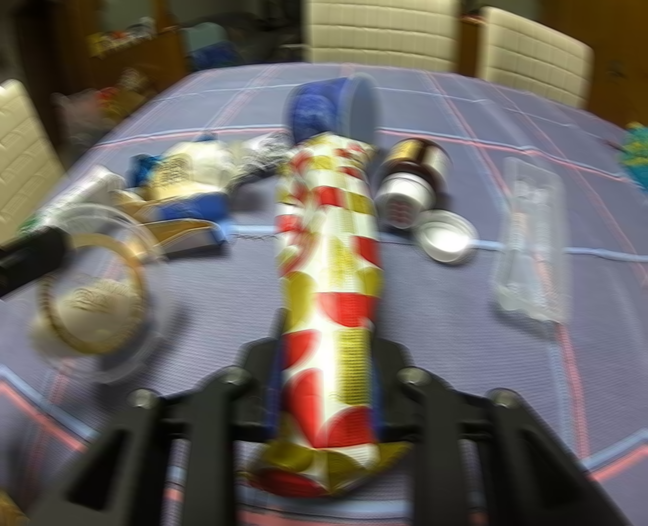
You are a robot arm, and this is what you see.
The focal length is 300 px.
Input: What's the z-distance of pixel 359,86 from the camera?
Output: Around 19.2cm
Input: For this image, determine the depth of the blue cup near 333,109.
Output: Around 17.9cm
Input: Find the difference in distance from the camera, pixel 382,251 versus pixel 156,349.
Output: Around 4.4cm
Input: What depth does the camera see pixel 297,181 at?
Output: Around 15.0cm
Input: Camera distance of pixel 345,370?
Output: Around 8.6cm
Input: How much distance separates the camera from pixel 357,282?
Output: Around 10.4cm
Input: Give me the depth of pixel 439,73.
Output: Around 50.9cm
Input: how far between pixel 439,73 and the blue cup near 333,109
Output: Around 50.5cm
